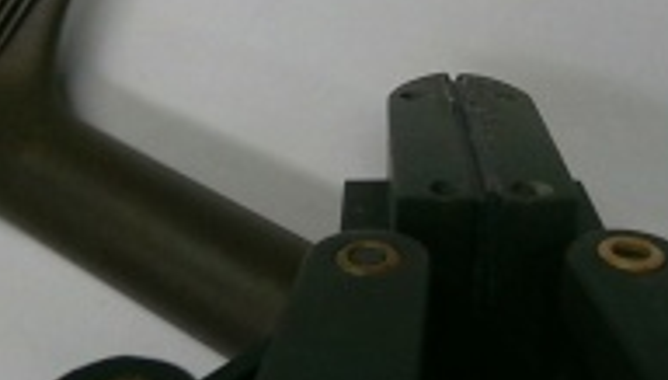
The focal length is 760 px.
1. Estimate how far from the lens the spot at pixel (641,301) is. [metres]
Roughly 0.067 m.
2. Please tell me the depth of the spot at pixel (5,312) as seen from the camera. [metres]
Roughly 0.127 m.
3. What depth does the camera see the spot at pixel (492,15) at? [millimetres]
Roughly 113 mm.
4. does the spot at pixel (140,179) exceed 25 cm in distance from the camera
No.
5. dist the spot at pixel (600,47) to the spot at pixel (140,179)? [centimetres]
Roughly 7.2 cm.
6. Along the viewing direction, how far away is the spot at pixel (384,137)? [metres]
Roughly 0.112 m.
